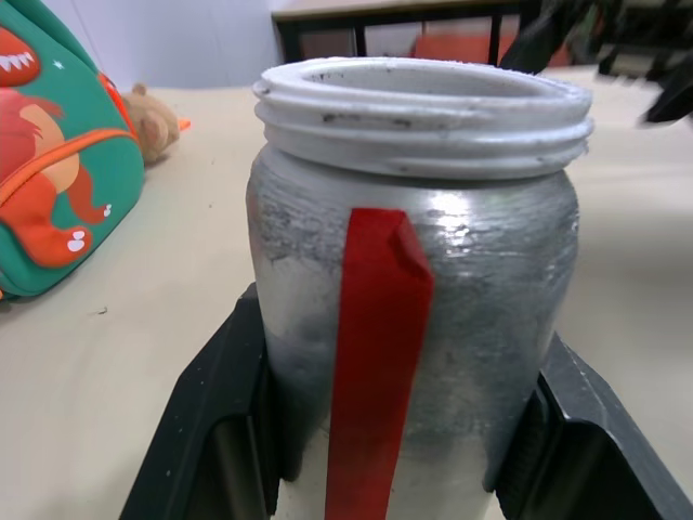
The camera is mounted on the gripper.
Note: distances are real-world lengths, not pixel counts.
spatial distance point 541,472 to point 303,369: 38 mm
point 337,482 z distance from camera: 63 mm
depth at point 303,369: 59 mm
true distance point 337,482 to point 418,485: 12 mm
point 299,177–point 296,447 distance: 41 mm
depth to point 418,485: 63 mm
point 299,177 z-depth: 56 mm
